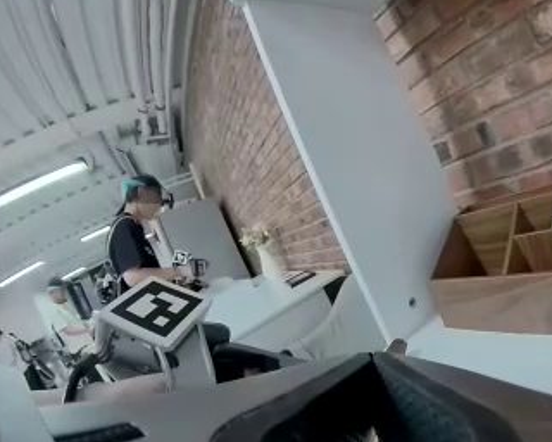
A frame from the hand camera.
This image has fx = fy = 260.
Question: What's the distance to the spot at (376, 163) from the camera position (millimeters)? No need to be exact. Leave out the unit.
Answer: 326

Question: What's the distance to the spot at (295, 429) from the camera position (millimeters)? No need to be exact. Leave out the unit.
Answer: 64

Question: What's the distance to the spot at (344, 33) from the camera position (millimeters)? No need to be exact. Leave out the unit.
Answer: 353

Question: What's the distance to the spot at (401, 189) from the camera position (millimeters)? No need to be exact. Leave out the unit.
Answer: 332

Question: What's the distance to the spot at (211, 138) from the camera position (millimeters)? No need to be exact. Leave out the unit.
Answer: 2039

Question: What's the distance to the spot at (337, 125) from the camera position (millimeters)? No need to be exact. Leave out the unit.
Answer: 318

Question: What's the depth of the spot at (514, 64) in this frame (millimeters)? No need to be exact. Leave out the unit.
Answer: 246

